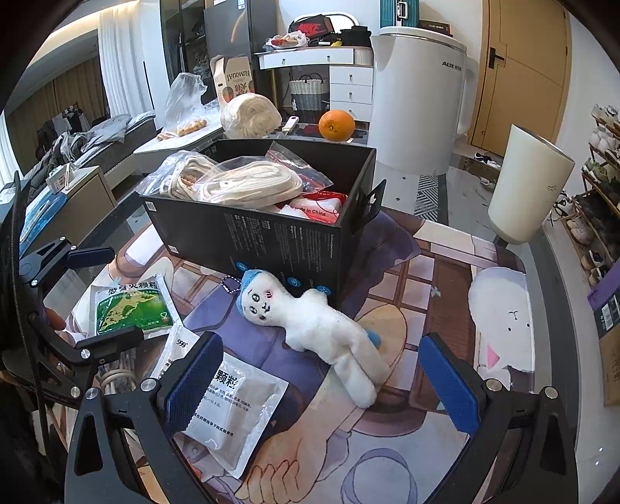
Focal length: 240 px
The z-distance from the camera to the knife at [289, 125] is 45.0 cm.
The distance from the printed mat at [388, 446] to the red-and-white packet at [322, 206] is 17.8 cm.
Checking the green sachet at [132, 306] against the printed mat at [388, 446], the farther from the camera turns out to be the green sachet.
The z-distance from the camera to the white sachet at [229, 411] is 10.9 cm.
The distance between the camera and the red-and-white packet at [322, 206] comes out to 18.8 cm.
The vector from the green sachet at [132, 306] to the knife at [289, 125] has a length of 46.8 cm.
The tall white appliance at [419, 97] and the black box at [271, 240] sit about 27.6 cm from each other.
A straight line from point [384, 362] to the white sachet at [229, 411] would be 9.5 cm long.
